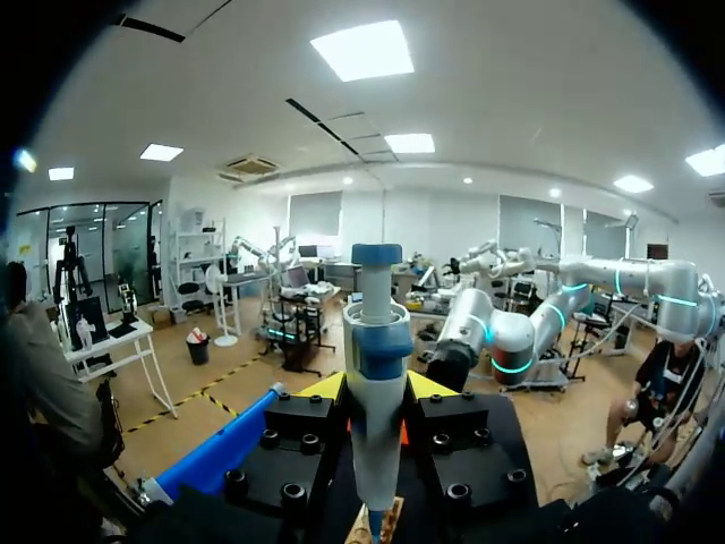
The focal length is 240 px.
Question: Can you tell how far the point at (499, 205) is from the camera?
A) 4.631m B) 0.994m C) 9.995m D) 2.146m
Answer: A

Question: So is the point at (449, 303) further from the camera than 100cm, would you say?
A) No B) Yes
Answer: B

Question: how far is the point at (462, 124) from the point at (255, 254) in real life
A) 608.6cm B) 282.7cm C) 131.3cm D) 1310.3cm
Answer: B

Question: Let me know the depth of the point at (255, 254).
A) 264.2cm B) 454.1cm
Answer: A

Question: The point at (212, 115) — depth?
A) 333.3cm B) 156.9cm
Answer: B

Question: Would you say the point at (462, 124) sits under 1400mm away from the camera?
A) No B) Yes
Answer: A

